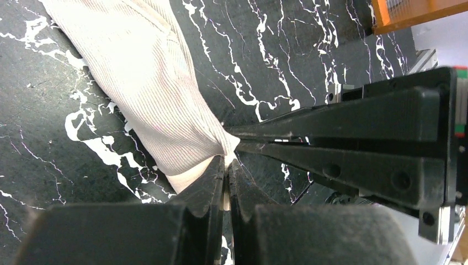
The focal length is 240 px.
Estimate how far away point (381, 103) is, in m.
0.110
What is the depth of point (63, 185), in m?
0.168
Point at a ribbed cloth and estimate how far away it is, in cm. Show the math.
Pixel: (124, 32)
Edges: (111, 98), (186, 45)
Apparent size = √((186 - 111)² + (98 - 45)²) = 92 px
Real size ≈ 6.5 cm
Depth = focal length × real size / apparent size = 240 × 6.5 / 92 = 17.0 cm
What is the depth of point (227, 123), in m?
0.238
